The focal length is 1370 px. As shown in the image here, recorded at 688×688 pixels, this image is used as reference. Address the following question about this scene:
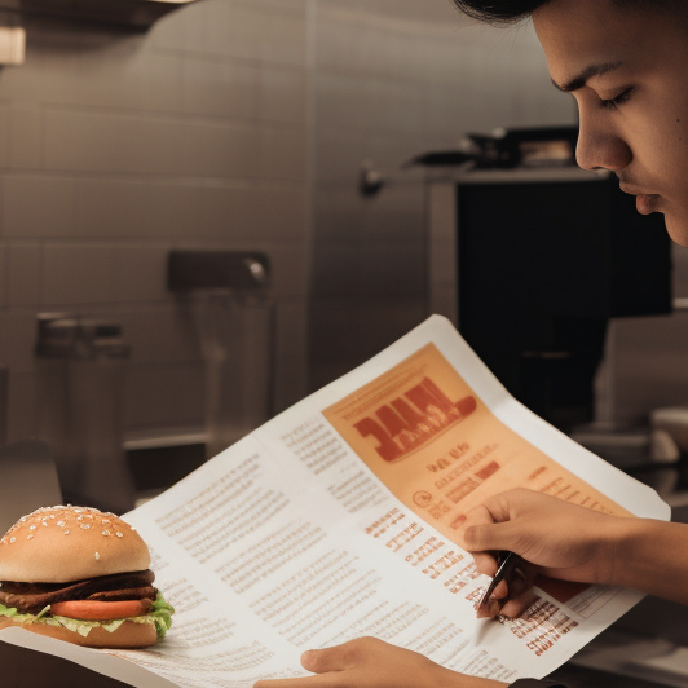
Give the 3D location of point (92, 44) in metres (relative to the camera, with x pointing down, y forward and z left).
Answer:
(-0.57, 2.59, 0.48)

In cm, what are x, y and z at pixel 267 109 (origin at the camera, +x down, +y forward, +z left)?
(-50, 290, 16)

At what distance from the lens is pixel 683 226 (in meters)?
0.99

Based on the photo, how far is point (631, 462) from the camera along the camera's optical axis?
2.48 meters

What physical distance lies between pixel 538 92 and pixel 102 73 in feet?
4.13

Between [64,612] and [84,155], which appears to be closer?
[64,612]

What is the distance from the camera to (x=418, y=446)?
1.40 meters

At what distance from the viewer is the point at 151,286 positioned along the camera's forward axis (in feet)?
8.89

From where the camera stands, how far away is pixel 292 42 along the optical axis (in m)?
2.95

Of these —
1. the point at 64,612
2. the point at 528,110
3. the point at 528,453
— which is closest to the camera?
the point at 64,612

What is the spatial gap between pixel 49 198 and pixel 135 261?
215 millimetres

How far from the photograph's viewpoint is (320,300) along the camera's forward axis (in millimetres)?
3003

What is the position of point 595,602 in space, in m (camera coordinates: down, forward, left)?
(0.24, 1.27, -0.23)

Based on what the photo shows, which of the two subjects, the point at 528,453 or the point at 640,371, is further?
the point at 640,371

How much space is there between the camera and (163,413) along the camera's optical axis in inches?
108

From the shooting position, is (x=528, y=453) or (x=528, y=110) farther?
(x=528, y=110)

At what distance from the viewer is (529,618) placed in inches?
49.3

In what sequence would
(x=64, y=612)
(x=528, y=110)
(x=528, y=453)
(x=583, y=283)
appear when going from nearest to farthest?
(x=64, y=612) → (x=528, y=453) → (x=583, y=283) → (x=528, y=110)

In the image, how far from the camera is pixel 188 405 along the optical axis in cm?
277

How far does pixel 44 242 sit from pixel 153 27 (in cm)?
49

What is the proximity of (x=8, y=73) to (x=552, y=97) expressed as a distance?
4.92 feet

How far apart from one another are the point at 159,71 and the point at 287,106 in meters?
0.34

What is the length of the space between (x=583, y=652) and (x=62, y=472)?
42.4 inches
